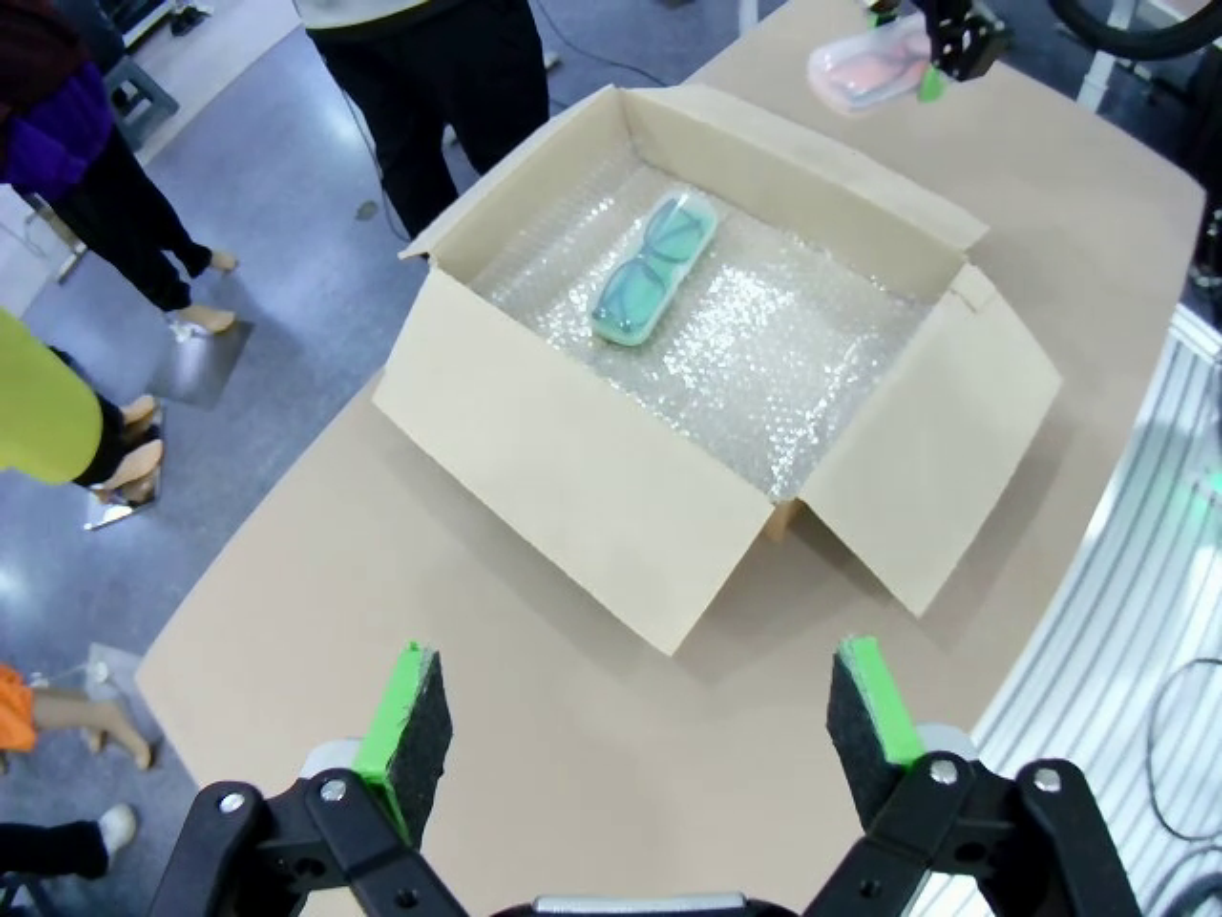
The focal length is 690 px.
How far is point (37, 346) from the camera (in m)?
1.232
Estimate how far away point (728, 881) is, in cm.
42.9
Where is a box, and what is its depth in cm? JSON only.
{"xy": [571, 493], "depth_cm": 48.5}
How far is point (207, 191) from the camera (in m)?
2.270
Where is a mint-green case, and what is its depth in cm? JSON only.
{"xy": [657, 266], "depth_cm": 59.2}
